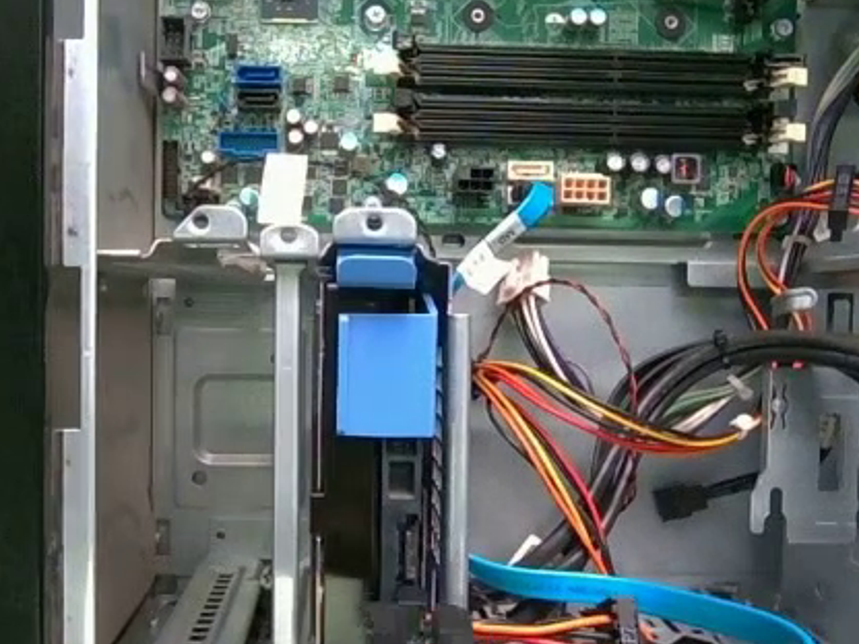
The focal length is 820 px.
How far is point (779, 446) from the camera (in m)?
0.280
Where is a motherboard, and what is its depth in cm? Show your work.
Pixel: (411, 3)
Opposite edges: (160, 21), (796, 26)
Span in the image = sqrt((796 - 160)^2 + (26 - 21)^2) = 636 px
True span: about 24.5 cm
Depth = focal length * true span / span in the image = 820 * 24.5 / 636 = 31.6 cm
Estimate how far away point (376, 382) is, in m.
0.174
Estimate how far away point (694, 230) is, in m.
0.322
